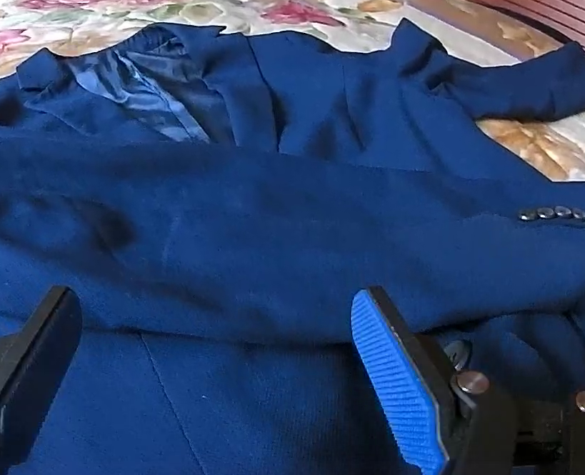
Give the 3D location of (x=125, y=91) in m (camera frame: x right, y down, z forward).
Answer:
(-0.135, -0.118, 0.328)

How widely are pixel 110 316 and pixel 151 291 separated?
0.02m

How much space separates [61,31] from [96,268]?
476 millimetres

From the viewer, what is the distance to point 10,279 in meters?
0.15

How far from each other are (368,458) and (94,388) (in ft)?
0.32

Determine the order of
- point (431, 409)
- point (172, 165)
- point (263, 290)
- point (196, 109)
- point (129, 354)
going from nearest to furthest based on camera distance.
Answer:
point (431, 409)
point (129, 354)
point (263, 290)
point (172, 165)
point (196, 109)

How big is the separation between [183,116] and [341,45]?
11.41 inches

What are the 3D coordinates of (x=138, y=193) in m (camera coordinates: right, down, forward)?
(-0.084, -0.024, 0.232)

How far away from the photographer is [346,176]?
0.27 metres

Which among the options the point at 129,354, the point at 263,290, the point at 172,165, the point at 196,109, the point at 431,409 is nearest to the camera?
the point at 431,409

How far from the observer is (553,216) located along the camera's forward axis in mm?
246

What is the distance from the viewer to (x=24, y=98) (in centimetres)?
30.8

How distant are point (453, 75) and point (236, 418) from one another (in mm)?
371

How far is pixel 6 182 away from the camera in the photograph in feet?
0.64

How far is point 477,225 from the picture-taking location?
0.23 metres

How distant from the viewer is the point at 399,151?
30.7 centimetres

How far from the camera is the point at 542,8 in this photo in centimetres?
70.8

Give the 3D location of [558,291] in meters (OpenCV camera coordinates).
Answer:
(0.125, 0.028, 0.178)

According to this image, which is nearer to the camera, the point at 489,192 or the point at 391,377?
the point at 391,377

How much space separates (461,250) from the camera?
213mm

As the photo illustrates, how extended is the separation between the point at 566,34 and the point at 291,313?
86.1cm

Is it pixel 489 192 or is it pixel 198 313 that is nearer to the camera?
pixel 198 313

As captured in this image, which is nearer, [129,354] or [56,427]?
[56,427]
